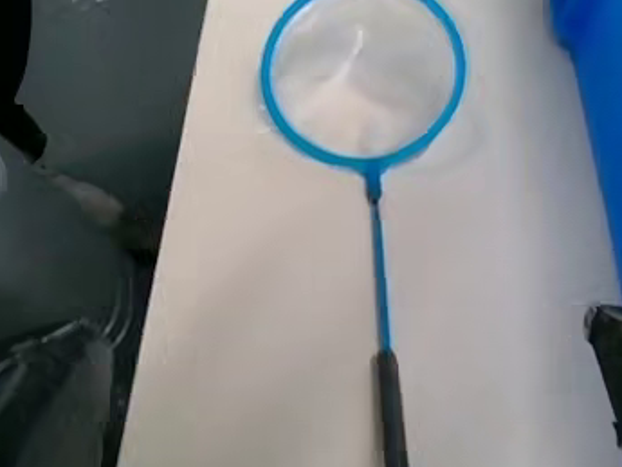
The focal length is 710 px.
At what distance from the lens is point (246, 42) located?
11.28 inches

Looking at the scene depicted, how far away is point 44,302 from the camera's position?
37.9 centimetres

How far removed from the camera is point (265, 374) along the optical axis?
7.86 inches

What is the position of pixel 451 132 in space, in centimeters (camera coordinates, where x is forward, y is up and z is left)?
(26.1, 3.7, -5.1)

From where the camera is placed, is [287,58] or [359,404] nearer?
[359,404]

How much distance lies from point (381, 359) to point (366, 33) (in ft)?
0.473

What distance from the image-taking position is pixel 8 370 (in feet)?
0.236

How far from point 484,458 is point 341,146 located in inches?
4.68

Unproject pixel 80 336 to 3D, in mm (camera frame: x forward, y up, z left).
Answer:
(89, -13, 29)

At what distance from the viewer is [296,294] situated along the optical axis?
21.7 centimetres

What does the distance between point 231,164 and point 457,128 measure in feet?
0.274

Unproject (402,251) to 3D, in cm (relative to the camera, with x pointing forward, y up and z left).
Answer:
(22.8, -0.6, -3.0)

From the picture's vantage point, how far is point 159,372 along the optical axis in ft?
0.652

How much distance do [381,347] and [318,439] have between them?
0.034 m

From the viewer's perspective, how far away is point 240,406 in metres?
0.193

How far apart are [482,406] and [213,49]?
0.174m

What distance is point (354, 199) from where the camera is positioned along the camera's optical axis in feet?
0.789

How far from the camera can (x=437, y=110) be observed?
26.4 cm

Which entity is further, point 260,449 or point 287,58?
point 287,58

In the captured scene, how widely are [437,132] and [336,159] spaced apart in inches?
1.51
